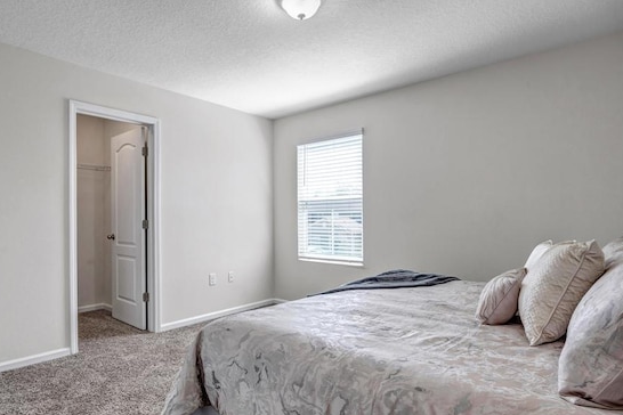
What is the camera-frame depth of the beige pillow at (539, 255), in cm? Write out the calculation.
Edges: (551, 240), (524, 267)
Real span across the line of sight ≈ 21.2 cm
Span in pixels = √((551 − 524)² + (267 − 240)²) = 38 px
Focal length ≈ 380 px
Depth = focal length × real span / span in pixels = 380 × 21.2 / 38 = 212.0 cm
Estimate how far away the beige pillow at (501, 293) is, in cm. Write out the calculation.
Edges: (507, 271), (493, 325)
Real span across the line of sight ≈ 24.6 cm
Span in pixels = √((507 − 493)² + (325 − 271)²) = 56 px
Depth = focal length × real span / span in pixels = 380 × 24.6 / 56 = 166.9 cm
